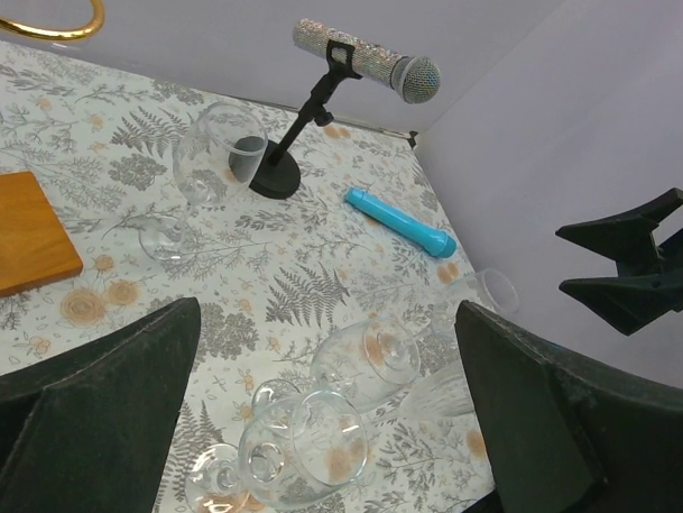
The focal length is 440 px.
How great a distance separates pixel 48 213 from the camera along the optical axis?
0.436 meters

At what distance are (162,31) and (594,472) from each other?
0.717 m

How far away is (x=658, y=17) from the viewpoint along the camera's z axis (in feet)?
2.388

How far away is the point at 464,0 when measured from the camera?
30.53 inches

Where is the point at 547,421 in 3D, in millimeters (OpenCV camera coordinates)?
(41, 33, 88)

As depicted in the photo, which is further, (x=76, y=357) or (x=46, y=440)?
(x=76, y=357)

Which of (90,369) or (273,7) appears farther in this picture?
(273,7)

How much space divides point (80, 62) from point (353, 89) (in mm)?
485

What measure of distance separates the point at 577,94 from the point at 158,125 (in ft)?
2.423

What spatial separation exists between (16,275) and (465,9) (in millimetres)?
808

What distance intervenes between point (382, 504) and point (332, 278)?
303 mm

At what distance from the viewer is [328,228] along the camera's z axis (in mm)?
712

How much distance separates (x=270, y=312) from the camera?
0.562 m

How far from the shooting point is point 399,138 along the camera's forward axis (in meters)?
1.026

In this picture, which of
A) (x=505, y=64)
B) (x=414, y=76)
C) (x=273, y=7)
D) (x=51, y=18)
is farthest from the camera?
(x=505, y=64)

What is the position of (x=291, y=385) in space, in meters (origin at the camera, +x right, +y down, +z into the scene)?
(-0.061, 0.155, 0.526)

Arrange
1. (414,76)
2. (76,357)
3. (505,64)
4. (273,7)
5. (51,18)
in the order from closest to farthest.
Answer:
(76,357)
(414,76)
(51,18)
(273,7)
(505,64)

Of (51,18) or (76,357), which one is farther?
(51,18)

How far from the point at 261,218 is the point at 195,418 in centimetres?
29.6

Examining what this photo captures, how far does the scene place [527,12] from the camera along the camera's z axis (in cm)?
84.9

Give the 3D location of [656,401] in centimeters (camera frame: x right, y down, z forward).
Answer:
(4.8, 2.2, 6.7)

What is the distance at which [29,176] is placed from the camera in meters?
0.442

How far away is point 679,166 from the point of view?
70.2 cm
